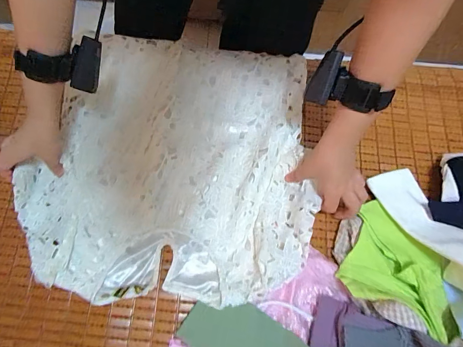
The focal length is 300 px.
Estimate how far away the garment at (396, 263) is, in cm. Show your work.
Endpoints: (339, 229), (459, 333)
Actual size ≈ 22.6 cm
Apparent size = √((459 - 339)² + (333 - 229)²) = 159 px
Distance from the camera = focal length · actual size / apparent size = 300 · 22.6 / 159 = 42.6 cm
